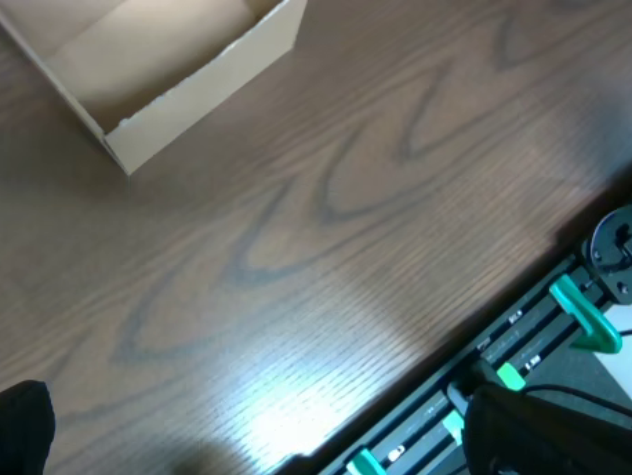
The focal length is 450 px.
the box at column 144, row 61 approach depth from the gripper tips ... 36 centimetres.
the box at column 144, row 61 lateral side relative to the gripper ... Left.
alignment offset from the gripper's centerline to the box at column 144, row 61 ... Left: 10 centimetres, then up: 5 centimetres.
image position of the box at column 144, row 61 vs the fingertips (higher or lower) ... Higher.
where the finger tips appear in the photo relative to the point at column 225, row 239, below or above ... Below.
